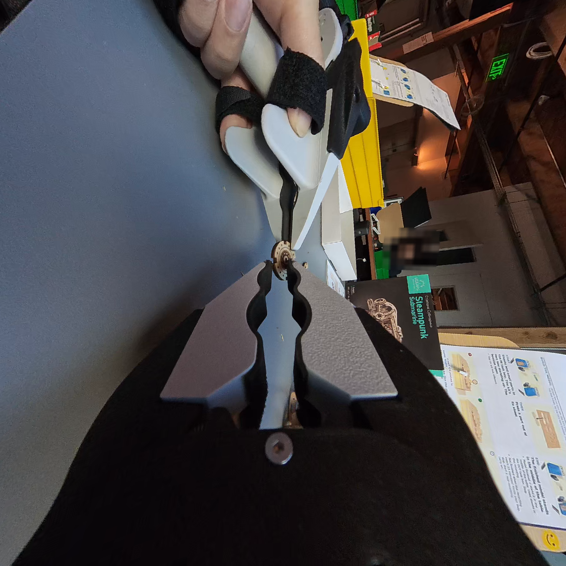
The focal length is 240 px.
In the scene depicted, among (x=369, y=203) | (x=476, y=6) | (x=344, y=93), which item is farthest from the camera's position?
(x=476, y=6)

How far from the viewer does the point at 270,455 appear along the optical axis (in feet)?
0.166

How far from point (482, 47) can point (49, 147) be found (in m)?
7.091

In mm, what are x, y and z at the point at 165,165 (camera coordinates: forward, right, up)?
(116, -58, 57)

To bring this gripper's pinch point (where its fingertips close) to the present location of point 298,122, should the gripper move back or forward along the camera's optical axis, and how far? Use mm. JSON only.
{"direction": "back", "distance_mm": 19}

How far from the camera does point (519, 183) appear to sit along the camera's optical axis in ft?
14.556

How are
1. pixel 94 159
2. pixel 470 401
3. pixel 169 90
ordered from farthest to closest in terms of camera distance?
pixel 470 401 → pixel 169 90 → pixel 94 159

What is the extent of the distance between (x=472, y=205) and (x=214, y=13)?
602.7cm

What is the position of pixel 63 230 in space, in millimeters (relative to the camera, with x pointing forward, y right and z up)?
(76, -71, 17)

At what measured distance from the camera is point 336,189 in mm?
406

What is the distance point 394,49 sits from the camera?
14.109 feet

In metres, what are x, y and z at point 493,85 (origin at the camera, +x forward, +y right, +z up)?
(4.128, 3.657, 3.426)

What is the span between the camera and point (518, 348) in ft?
1.639

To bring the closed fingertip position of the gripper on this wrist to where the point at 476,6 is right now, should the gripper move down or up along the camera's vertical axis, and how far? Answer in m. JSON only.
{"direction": "up", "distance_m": 4.121}

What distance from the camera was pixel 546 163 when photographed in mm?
3793

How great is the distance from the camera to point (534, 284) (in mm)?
3559

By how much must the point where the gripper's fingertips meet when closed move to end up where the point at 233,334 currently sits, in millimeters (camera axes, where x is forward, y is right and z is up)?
(-70, -16, -31)

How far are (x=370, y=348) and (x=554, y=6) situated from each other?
5.924 m

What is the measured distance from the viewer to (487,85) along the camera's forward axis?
13.682 ft

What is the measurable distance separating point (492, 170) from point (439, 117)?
4937 mm

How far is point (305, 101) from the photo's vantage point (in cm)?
12.9

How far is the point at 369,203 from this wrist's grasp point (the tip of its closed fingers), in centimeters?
51.9

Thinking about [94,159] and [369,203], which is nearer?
[94,159]

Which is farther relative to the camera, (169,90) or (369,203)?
(369,203)

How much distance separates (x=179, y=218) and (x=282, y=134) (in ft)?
0.236

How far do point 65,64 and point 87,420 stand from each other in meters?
0.120

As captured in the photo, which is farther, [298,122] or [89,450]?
[298,122]
